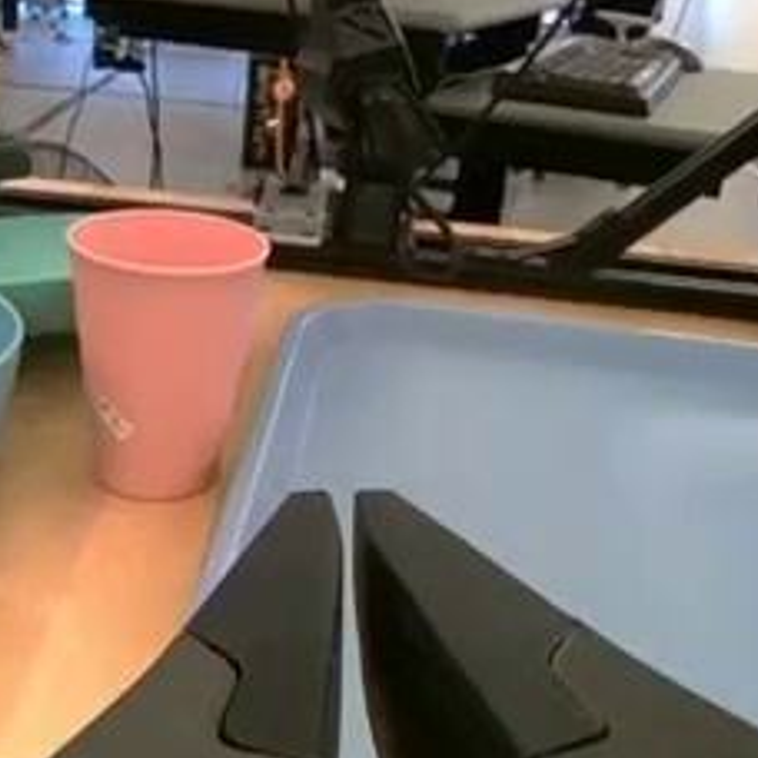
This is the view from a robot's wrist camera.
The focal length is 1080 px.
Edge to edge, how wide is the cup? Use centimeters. Probably around 6.9 centimetres.
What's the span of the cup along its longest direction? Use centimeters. Probably 12.6 centimetres.
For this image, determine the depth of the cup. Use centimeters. Around 45.4 centimetres.
